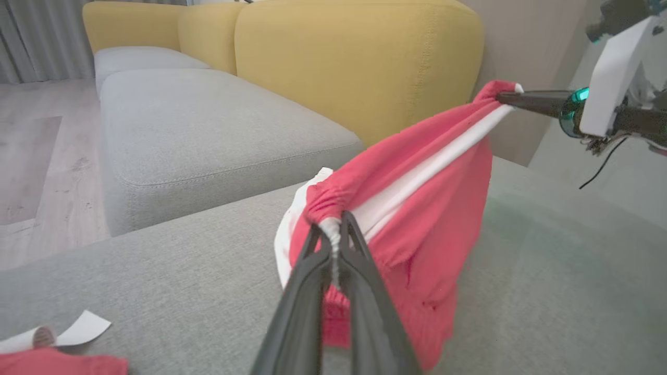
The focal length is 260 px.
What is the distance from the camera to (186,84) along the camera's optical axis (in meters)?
0.84

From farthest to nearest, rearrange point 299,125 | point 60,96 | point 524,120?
point 60,96, point 524,120, point 299,125

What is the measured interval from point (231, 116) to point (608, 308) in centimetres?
69.3

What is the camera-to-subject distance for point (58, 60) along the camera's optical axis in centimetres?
216.4

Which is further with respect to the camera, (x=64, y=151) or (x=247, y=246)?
(x=64, y=151)

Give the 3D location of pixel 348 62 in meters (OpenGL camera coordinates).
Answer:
(0.040, 0.390, -0.719)

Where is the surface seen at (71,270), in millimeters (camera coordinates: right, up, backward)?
(-223, -61, -206)

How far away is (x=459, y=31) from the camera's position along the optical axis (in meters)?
0.59

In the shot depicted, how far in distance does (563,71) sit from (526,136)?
0.626ft

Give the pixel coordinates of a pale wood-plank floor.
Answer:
(32,155)

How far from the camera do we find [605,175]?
80.5cm

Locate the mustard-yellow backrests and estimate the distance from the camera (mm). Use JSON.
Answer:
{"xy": [355, 63], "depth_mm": 702}

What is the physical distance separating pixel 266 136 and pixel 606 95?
1.675 feet

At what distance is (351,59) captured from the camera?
71.0 centimetres

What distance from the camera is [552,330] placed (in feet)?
0.64

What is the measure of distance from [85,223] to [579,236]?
116.0 cm

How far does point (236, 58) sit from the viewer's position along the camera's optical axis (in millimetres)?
1287

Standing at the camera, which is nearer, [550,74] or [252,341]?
[252,341]

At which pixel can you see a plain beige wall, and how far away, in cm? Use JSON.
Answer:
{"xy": [526, 47], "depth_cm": 64.6}

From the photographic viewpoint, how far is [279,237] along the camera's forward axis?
0.24 m
